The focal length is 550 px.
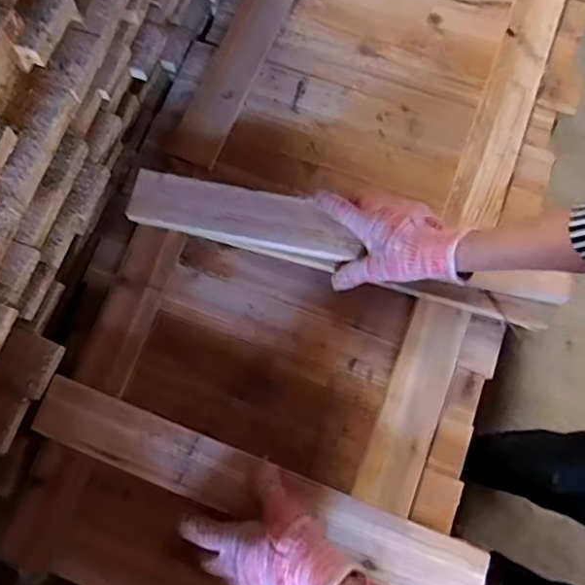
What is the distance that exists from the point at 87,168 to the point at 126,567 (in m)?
0.439

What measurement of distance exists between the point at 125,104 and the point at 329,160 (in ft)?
0.888

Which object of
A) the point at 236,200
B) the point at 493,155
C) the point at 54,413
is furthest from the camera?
the point at 493,155

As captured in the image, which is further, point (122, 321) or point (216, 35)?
point (216, 35)

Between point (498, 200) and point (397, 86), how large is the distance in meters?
0.206

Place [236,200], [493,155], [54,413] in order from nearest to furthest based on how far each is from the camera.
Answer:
[54,413], [236,200], [493,155]

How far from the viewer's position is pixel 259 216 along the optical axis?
635 millimetres

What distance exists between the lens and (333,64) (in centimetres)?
75.4

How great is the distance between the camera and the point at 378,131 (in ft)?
2.399

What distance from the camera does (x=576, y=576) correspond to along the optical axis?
108.7 cm

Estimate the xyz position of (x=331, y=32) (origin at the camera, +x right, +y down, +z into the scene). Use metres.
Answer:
(0.054, -0.369, 0.766)

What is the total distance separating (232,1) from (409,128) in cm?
31.6

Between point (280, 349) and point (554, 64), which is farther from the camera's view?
point (554, 64)

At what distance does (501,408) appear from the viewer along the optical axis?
129.3 centimetres

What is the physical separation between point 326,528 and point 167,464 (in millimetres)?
174

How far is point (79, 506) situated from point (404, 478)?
0.365 m

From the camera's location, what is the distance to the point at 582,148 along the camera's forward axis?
150.5 cm

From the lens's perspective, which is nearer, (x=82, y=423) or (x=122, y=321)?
(x=82, y=423)

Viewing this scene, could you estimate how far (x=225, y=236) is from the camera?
0.643m

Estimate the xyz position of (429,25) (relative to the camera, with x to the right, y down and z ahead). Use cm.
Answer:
(18.9, -37.6, 77.1)

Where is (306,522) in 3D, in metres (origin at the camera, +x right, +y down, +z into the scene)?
(0.011, 0.206, 0.513)

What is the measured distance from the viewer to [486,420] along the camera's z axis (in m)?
1.286

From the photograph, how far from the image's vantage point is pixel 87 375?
618 millimetres
